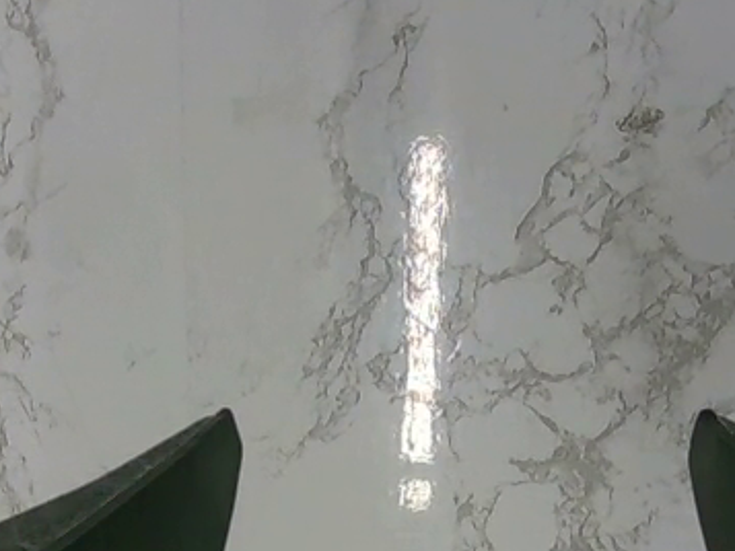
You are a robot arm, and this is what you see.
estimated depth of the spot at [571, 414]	10.1 in.
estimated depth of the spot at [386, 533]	11.5 in.
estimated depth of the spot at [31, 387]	13.8 in.
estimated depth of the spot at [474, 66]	10.0 in.
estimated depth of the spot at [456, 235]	10.4 in.
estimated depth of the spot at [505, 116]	9.9 in.
